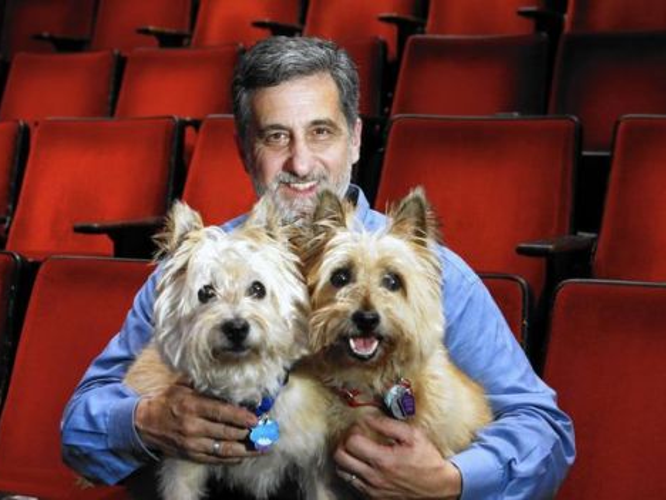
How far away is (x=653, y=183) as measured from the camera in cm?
172

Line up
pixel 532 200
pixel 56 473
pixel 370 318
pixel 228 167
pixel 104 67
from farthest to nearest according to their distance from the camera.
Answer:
1. pixel 104 67
2. pixel 228 167
3. pixel 532 200
4. pixel 56 473
5. pixel 370 318

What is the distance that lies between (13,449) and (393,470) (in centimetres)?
78

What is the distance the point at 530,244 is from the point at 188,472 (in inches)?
29.2

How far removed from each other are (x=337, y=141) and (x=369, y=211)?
0.10 meters

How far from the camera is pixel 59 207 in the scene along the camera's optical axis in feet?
7.71

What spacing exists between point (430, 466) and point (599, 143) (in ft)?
4.94

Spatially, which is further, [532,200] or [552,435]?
[532,200]

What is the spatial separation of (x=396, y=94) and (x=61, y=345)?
4.25 feet

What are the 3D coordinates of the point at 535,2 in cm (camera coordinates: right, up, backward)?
(56, 68, -277)

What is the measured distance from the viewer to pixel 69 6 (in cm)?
369

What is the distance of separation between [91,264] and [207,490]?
0.60m

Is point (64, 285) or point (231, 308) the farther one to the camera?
point (64, 285)

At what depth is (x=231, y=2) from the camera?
3293 mm

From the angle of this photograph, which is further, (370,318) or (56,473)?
(56,473)

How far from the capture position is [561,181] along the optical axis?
5.87ft

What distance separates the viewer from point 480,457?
100cm

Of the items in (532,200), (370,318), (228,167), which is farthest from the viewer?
(228,167)

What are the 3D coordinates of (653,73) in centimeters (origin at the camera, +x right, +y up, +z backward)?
(71, 39, -225)

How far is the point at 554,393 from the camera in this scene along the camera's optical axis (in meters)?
1.11

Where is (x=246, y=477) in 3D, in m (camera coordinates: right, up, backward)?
(-0.08, -0.22, -0.98)

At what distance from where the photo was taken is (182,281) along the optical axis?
1.00m

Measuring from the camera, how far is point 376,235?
3.34ft
